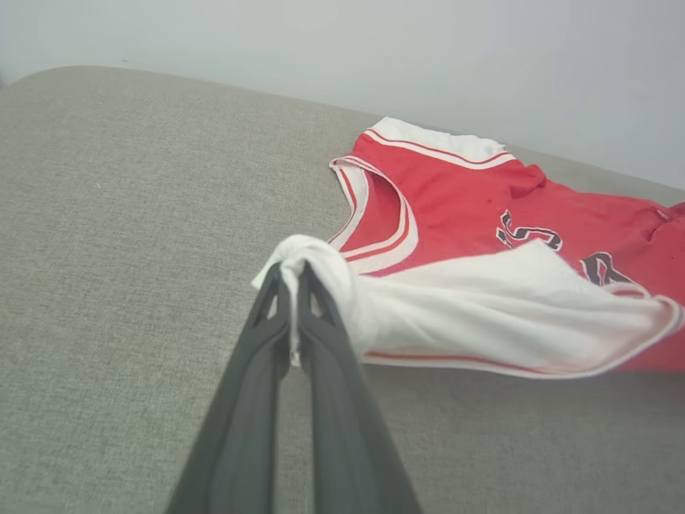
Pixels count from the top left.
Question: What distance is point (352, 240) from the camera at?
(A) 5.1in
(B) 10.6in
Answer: (B)

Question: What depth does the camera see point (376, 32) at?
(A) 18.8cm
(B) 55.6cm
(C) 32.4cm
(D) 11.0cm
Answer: (B)

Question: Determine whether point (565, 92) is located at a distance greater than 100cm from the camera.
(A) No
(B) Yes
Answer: (A)

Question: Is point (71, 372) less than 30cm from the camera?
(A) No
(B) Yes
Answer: (B)

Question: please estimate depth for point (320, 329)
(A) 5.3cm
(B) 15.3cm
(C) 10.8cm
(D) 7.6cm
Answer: (D)

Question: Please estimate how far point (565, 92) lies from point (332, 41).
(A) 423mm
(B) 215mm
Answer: (A)

